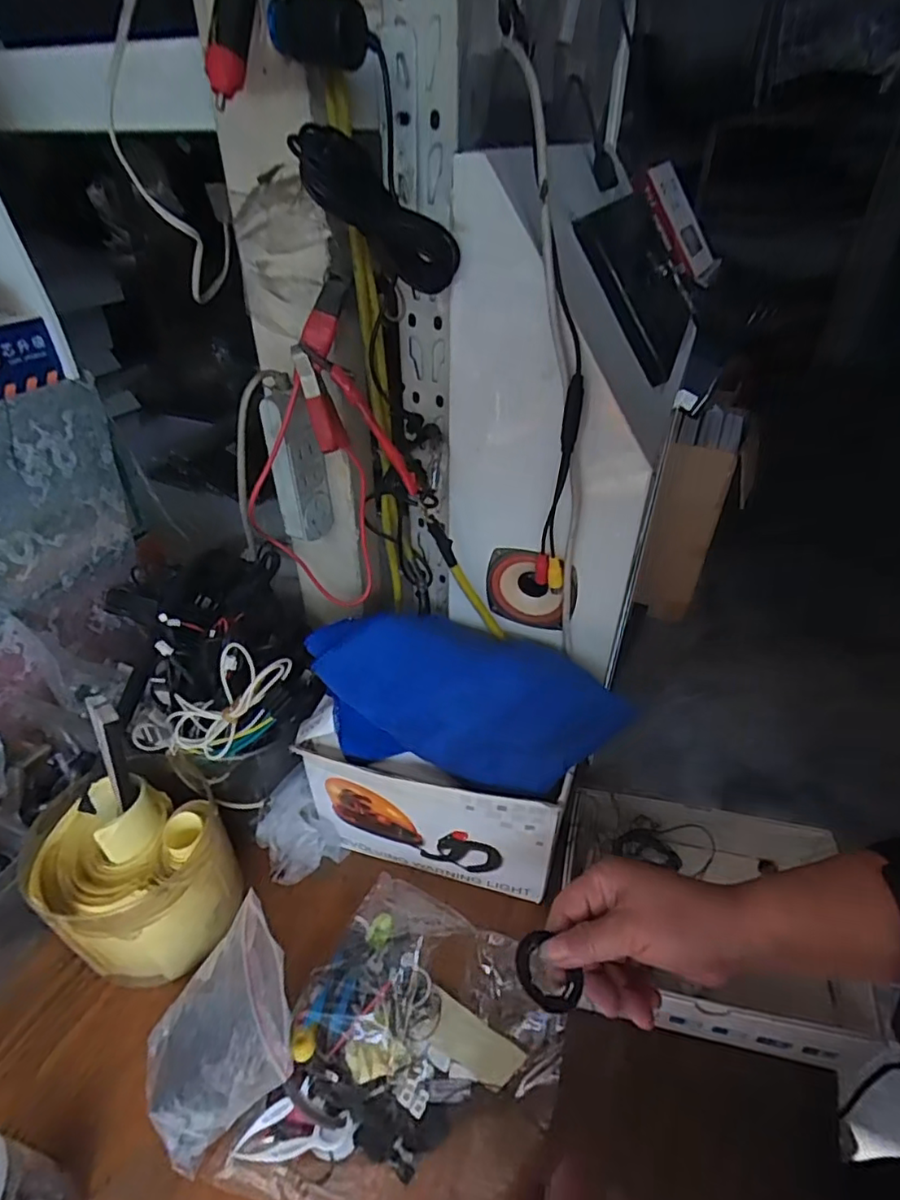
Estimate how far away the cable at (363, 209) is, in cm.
35.4
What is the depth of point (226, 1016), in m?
0.331
